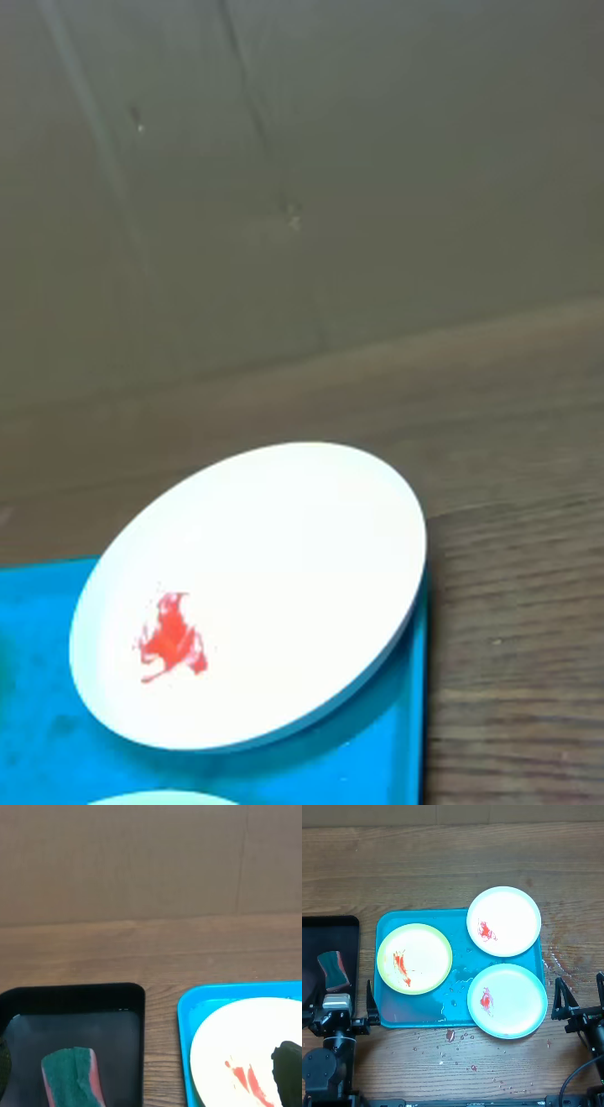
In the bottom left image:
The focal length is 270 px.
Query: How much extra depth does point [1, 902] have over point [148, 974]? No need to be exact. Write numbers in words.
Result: seven inches
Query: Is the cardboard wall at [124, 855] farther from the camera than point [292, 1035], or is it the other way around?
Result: the cardboard wall at [124, 855]
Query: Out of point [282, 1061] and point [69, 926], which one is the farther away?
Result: point [69, 926]
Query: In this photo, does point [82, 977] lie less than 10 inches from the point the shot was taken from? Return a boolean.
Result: false
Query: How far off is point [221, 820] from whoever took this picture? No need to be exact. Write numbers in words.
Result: twenty inches
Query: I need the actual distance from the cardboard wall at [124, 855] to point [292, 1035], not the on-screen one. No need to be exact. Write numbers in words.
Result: seventeen inches
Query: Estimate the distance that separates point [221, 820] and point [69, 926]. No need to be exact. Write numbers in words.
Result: fifteen inches
